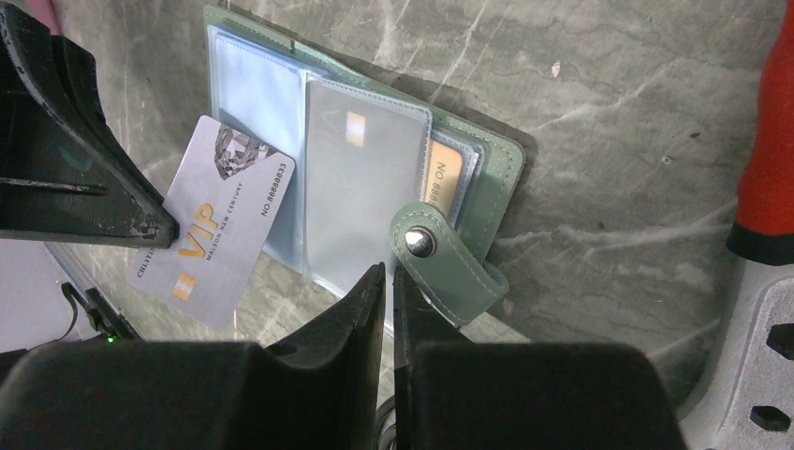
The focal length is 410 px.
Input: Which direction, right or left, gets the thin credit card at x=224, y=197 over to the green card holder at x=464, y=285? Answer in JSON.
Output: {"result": "right"}
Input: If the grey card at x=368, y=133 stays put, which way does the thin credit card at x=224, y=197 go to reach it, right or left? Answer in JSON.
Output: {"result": "right"}
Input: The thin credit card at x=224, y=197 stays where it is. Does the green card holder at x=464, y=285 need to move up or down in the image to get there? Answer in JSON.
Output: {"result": "up"}
